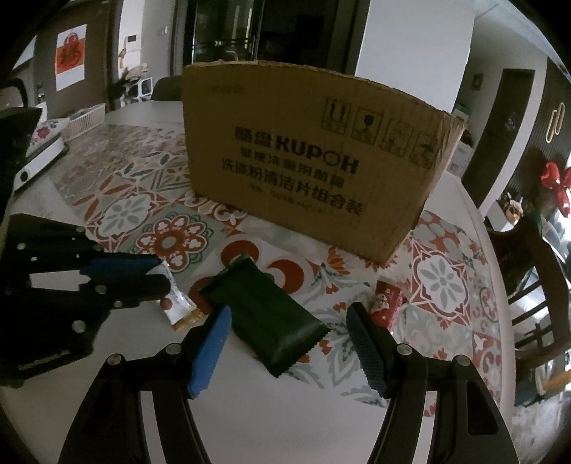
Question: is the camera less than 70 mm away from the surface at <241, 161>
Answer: no

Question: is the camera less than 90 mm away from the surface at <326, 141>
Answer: no

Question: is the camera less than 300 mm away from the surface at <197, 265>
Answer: yes

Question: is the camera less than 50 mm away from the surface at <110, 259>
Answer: no

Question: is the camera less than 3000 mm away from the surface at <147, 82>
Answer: yes

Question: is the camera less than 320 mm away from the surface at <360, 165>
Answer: yes

